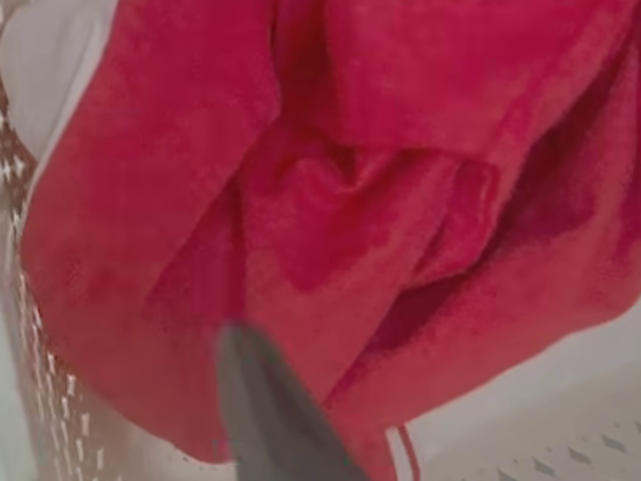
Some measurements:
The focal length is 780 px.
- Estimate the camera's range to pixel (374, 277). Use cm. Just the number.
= 19.7
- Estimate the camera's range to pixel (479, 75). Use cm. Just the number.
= 19.4
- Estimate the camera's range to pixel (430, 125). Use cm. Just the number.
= 19.4
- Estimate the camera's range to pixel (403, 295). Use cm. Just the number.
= 22.1
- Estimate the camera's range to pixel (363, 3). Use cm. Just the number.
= 18.8
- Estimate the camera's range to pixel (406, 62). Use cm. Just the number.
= 19.1
